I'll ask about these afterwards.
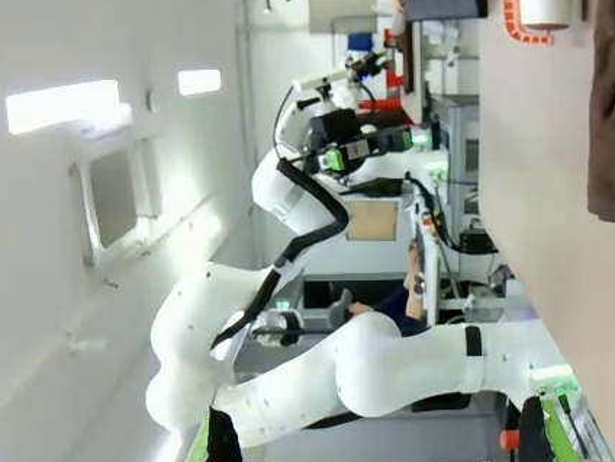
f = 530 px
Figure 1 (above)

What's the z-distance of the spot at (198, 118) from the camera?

About 13.8 ft

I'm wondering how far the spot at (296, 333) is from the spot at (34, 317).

About 4.1 ft

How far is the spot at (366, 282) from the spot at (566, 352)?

About 17.4 ft

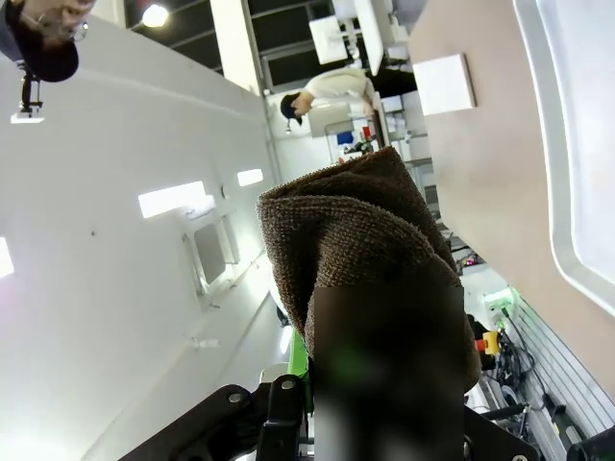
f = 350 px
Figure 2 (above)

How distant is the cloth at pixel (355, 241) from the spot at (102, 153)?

About 7.6 ft

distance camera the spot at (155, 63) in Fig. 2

About 8.5 ft

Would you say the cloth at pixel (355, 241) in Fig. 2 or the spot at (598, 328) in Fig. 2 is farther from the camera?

The spot at (598, 328) in Fig. 2

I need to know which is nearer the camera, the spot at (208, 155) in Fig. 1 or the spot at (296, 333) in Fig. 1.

The spot at (296, 333) in Fig. 1

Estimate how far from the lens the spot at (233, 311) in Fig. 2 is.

About 11.3 ft

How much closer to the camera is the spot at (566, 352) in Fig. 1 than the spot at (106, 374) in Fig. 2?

4.0 ft

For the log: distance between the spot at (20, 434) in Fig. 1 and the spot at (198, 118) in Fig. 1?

About 9.4 ft

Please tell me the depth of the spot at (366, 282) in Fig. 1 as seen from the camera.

About 18.8 ft

